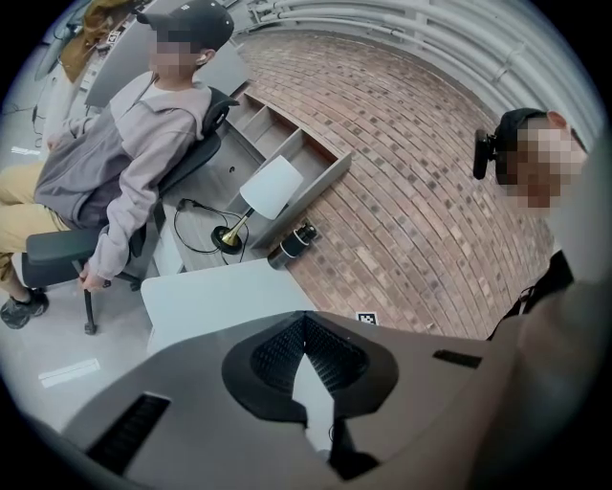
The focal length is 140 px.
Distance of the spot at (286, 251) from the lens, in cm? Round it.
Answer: 60 cm
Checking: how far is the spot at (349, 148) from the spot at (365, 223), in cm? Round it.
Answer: 39 cm
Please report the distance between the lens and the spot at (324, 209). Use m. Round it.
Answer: 0.68 m
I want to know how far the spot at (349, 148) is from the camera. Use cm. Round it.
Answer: 64 cm
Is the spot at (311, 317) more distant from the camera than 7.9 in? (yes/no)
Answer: no
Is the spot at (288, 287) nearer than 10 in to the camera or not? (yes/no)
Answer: no
